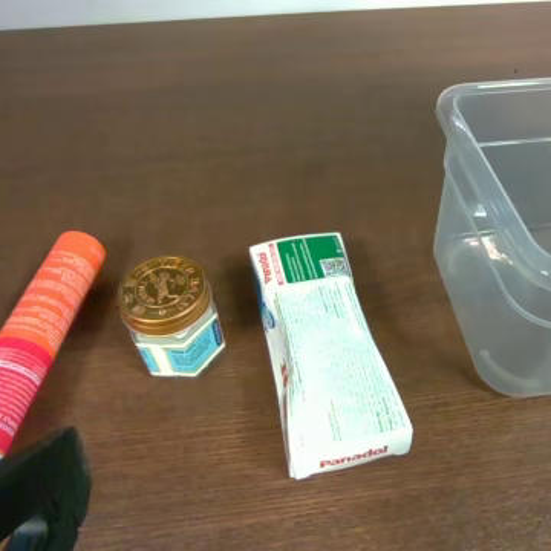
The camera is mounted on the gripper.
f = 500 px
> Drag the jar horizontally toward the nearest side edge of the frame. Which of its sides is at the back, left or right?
right
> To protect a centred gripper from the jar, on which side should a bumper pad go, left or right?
left
